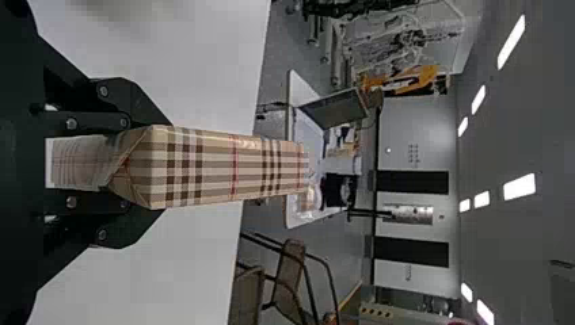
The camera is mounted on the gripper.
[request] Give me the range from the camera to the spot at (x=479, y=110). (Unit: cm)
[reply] The spot at (x=479, y=110) sits about 674.8 cm away.
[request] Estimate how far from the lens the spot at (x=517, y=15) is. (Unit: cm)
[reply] It's about 453.6 cm away.
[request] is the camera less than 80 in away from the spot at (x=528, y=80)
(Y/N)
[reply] N
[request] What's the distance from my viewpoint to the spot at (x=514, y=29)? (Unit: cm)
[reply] Approximately 452.3 cm.
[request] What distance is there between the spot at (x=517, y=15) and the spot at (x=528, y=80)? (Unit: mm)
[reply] Best guess: 1180 mm.
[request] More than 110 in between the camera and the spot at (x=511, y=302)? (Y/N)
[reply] Y
